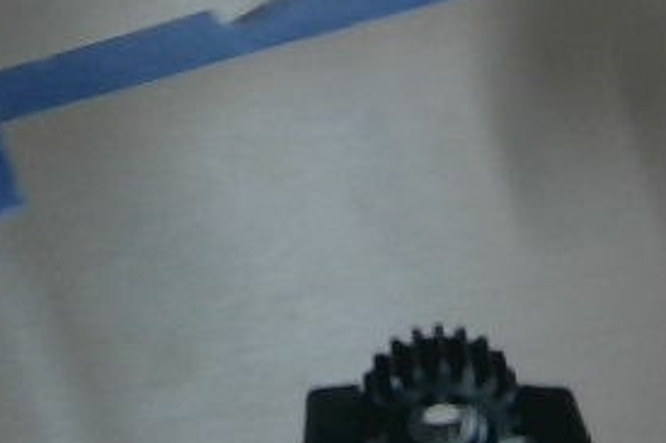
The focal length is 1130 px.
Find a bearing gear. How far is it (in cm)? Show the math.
Pixel: (439, 393)
Opposite edges: (367, 424), (514, 410)
Apparent size = √((514 - 367)² + (424 - 410)²) = 148 px
True size ≈ 1.9 cm
Distance = focal length · true size / apparent size = 1130 · 1.9 / 148 = 14.5 cm
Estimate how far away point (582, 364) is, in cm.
21.5
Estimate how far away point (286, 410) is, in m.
0.225
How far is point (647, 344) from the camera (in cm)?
21.2
